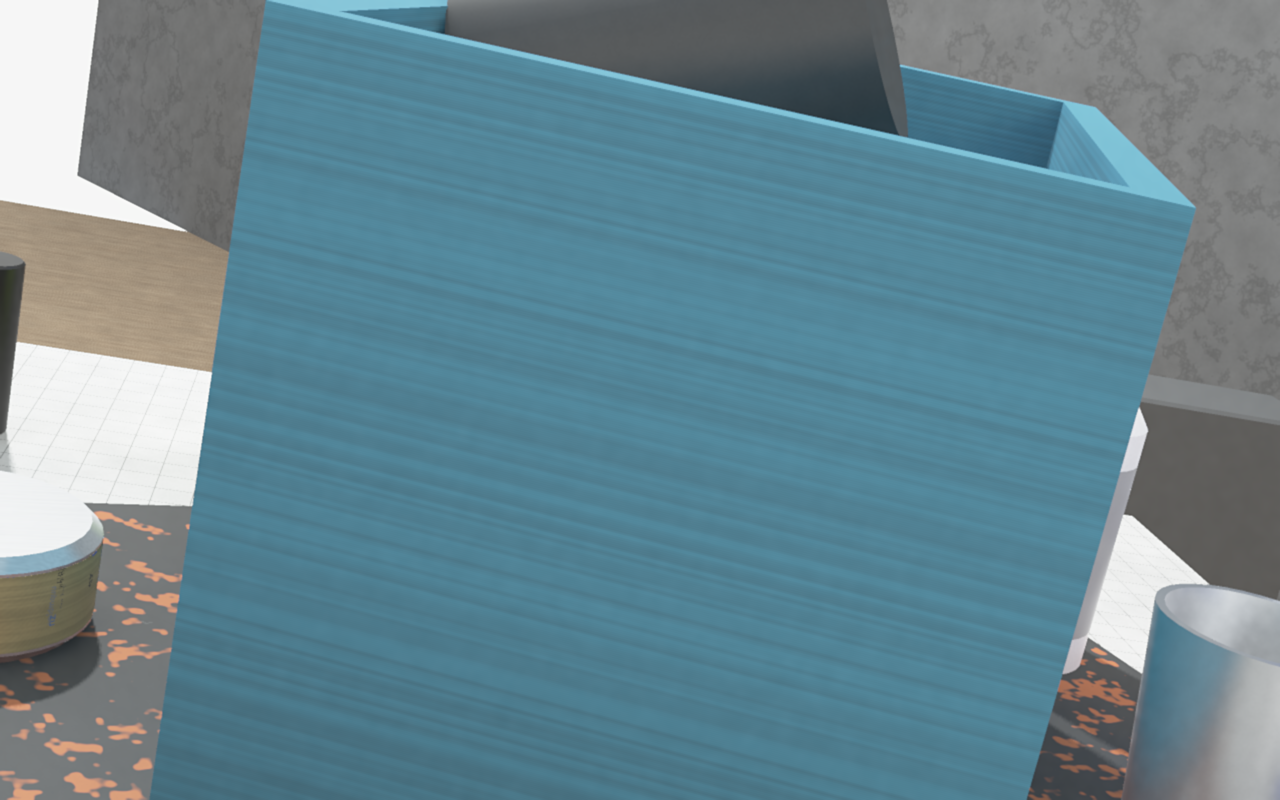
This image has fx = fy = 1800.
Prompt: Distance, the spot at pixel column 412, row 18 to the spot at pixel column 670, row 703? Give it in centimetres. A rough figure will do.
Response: About 18 cm

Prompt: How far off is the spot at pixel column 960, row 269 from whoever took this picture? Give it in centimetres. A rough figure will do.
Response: About 37 cm

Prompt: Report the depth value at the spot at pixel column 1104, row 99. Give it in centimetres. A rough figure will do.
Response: About 297 cm

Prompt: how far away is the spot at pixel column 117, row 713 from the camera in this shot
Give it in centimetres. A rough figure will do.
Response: About 53 cm

